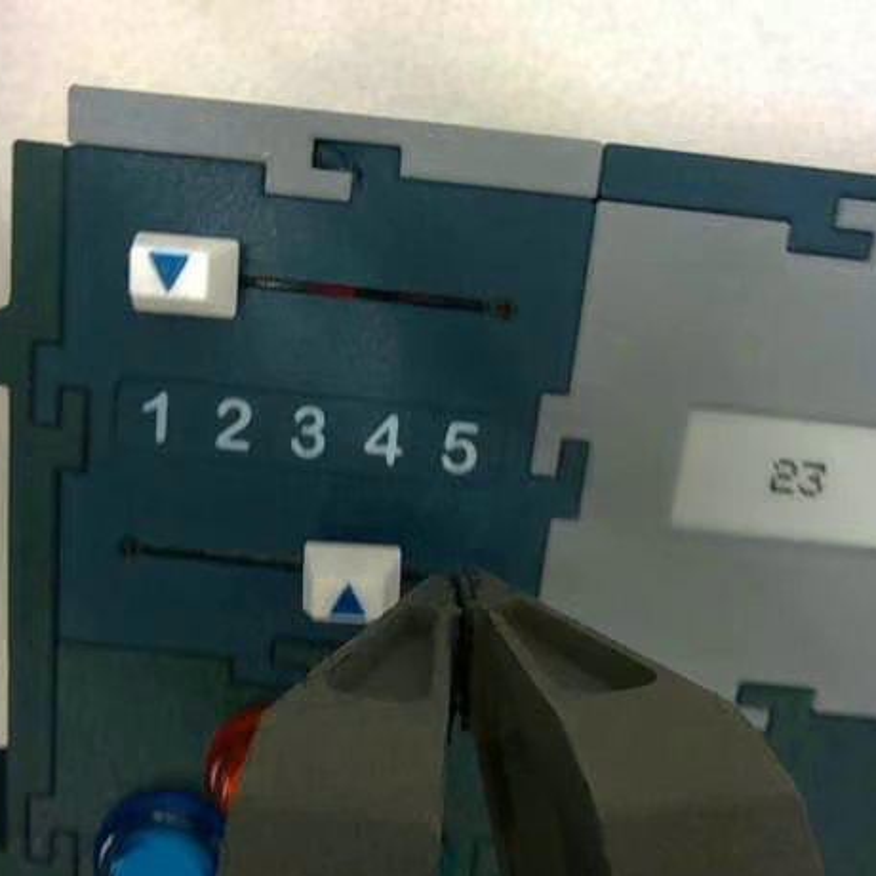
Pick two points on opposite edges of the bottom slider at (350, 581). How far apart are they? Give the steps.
True size ≈ 1.6 cm
Opposite edges: (348, 623), (353, 544)
Size in pixels = √((353 - 348)² + (623 - 544)²) = 79 px
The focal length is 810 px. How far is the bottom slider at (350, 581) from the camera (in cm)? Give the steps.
Distance from the camera = focal length · true size / size in pixels = 810 · 1.6 / 79 = 16.4 cm
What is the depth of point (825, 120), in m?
0.23
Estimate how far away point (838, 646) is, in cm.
17.1
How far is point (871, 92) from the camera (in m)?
0.23
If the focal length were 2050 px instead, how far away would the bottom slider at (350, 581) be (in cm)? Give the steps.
Distance from the camera = focal length · true size / size in pixels = 2050 · 1.6 / 79 = 41.5 cm
